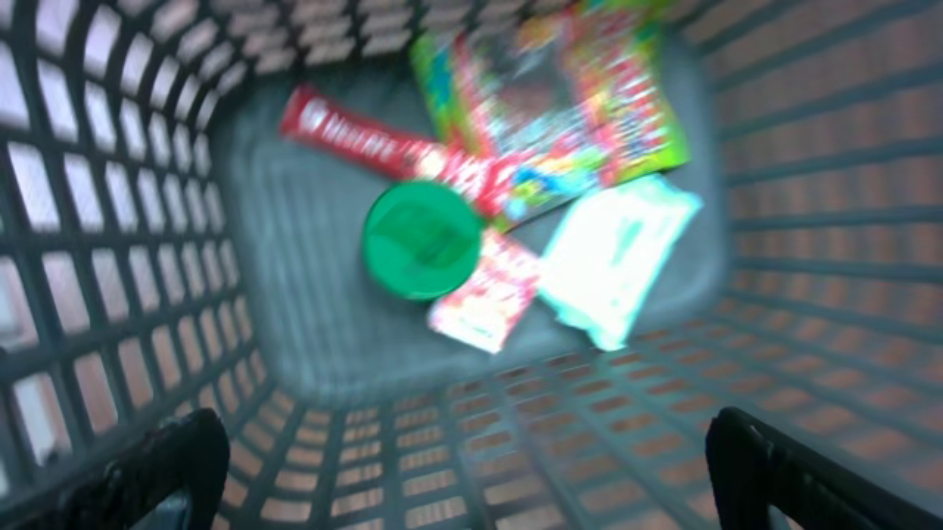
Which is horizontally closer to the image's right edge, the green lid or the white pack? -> The white pack.
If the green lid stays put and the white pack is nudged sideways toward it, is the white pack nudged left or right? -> Left.
